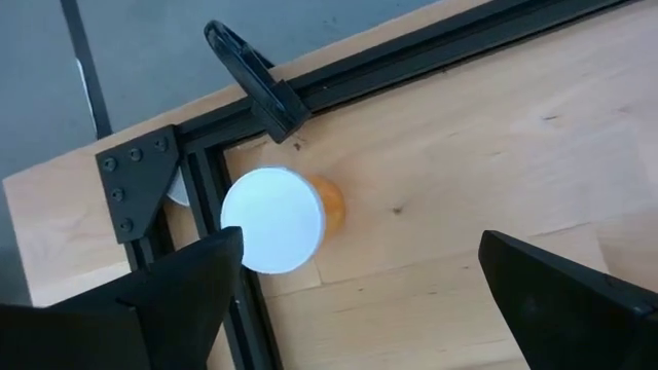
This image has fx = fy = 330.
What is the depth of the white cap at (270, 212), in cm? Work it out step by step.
True size ≈ 4.4 cm
Edge pixels: (249, 173), (300, 264)
Size in the image = √((300 − 249)² + (264 − 173)²) = 104 px
Depth = focal length × true size / size in the image = 330 × 4.4 / 104 = 14.0 cm
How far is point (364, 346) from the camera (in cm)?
20.1
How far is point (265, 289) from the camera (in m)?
0.215
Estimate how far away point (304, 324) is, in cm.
21.0
